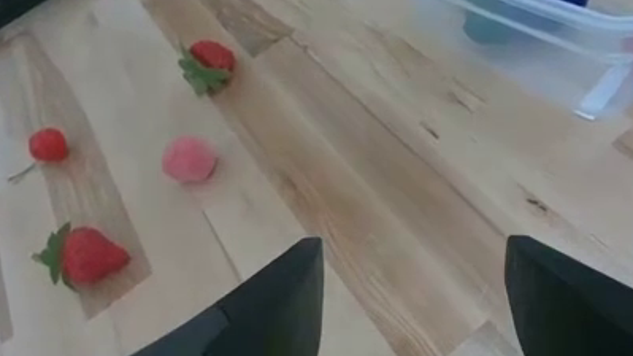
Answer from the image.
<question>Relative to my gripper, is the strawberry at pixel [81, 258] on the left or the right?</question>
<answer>Going by the photo, left.</answer>
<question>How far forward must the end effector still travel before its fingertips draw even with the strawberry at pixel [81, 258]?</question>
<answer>The strawberry at pixel [81, 258]: 16.4 centimeters.</answer>
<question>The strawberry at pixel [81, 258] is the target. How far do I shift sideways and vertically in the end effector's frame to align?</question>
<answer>Shift 17.7 centimeters left and 9.9 centimeters down.</answer>
